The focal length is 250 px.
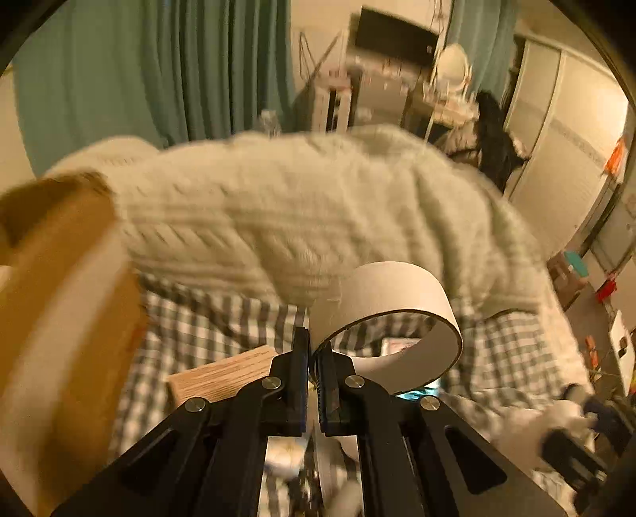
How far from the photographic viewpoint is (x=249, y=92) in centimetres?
153.2

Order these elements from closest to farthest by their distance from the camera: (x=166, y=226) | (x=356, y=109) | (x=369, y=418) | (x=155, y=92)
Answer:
(x=369, y=418) < (x=166, y=226) < (x=155, y=92) < (x=356, y=109)

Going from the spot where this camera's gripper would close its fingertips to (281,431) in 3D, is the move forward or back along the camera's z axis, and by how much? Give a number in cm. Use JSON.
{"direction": "back", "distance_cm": 6.4}

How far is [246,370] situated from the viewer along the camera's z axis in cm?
18.6

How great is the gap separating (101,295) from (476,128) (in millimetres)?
1782

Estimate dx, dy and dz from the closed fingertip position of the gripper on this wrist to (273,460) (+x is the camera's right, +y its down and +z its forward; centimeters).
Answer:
(-2.6, 10.4, 0.8)

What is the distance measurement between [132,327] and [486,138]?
68.53 inches

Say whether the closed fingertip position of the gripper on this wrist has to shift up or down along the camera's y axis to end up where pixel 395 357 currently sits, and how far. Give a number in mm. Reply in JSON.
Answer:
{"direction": "down", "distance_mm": 24}

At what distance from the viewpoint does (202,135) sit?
174.7cm

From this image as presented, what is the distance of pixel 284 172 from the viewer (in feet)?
0.731

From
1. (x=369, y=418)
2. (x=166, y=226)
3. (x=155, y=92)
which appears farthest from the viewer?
(x=155, y=92)

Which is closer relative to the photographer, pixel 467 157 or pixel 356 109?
pixel 467 157

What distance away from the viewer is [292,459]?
144 mm

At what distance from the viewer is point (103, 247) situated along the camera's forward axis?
109 millimetres

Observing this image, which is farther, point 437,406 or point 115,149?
point 115,149

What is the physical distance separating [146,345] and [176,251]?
94 millimetres

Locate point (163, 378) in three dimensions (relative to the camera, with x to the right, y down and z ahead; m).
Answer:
(-0.126, 0.094, 0.171)

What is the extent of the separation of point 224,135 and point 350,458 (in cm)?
223.2

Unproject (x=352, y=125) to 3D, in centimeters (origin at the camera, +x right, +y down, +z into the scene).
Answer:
(31.2, -104.1, 151.5)

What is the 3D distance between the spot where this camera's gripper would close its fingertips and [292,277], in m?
0.099

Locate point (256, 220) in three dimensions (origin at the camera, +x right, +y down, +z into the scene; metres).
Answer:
(-0.046, -0.044, 0.210)

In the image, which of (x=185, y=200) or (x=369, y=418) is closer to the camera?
(x=369, y=418)

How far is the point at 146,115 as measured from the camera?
0.992 metres

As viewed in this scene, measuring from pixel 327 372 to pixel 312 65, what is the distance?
2.098 meters

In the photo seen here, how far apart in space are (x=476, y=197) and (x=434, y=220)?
0.097m

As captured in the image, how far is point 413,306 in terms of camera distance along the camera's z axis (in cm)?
9.7

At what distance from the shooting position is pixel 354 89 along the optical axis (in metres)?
1.348
